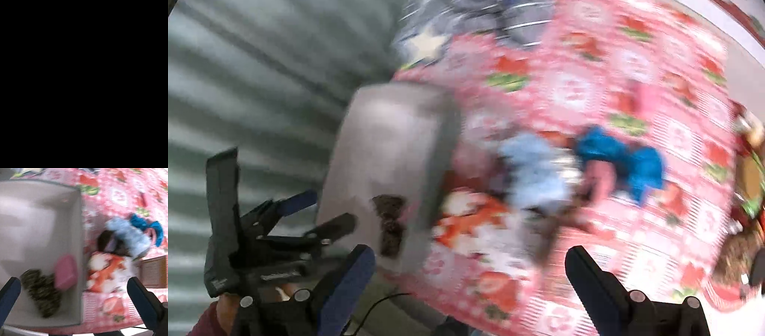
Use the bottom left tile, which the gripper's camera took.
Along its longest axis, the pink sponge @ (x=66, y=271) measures 0.072 metres.
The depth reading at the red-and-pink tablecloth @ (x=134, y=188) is 0.472 metres.
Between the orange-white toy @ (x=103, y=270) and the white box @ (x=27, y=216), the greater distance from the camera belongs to the white box.
